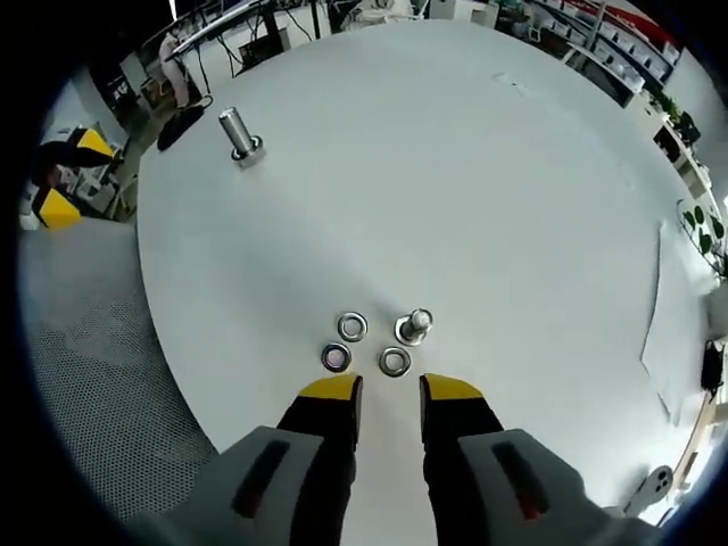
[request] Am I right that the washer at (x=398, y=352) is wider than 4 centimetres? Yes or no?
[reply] No
